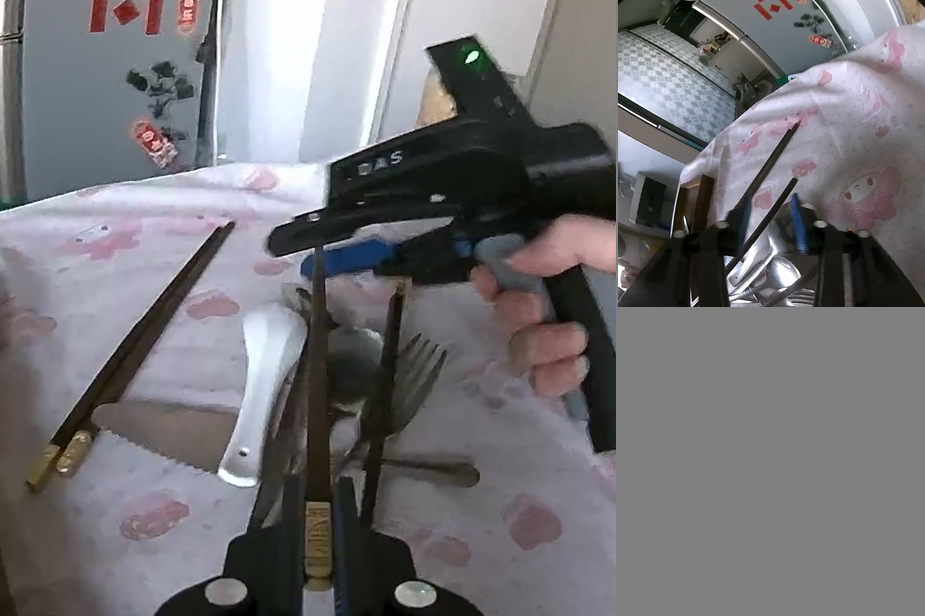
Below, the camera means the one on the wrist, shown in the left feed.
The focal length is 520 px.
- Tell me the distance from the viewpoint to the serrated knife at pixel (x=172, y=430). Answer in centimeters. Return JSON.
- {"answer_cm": 22.7}
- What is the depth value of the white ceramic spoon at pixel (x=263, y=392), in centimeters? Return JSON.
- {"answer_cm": 24.8}
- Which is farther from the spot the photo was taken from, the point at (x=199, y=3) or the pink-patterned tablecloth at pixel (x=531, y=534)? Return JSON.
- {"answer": "point at (x=199, y=3)"}
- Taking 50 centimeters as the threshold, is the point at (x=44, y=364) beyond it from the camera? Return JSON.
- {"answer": false}
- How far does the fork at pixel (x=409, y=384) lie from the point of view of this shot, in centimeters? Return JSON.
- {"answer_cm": 27.8}
